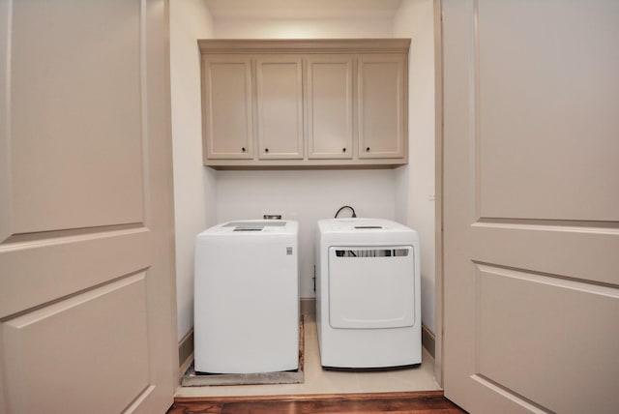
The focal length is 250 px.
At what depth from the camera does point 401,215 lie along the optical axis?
2168 millimetres

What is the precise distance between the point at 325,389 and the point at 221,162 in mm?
1688

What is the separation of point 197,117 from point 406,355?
215cm

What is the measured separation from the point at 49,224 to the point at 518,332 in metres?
1.68

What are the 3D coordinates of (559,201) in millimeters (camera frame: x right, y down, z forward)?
(923, -20, 935)

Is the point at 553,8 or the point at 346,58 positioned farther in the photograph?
the point at 346,58

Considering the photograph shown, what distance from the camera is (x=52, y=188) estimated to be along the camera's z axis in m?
0.72

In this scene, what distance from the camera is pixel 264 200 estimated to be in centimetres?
230

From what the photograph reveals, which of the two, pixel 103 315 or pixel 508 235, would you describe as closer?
pixel 103 315

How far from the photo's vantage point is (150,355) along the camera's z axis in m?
1.09

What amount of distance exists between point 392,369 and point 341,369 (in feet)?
0.99

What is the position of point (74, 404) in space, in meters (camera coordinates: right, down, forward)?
(-0.71, 0.60, 0.76)

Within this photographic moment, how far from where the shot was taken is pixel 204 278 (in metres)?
1.42

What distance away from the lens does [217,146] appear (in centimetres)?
202

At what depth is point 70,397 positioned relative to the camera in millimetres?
750

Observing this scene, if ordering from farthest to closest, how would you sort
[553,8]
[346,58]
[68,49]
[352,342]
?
[346,58], [352,342], [553,8], [68,49]

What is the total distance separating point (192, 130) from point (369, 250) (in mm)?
1481

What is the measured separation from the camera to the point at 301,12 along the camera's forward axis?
2.24 meters

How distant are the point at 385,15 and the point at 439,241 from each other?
6.90 ft

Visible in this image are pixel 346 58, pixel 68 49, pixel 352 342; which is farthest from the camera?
pixel 346 58

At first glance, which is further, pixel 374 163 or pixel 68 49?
pixel 374 163

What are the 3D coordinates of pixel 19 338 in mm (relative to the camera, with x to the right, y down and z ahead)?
(-725, 328, 634)

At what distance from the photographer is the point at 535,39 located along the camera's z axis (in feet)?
3.19
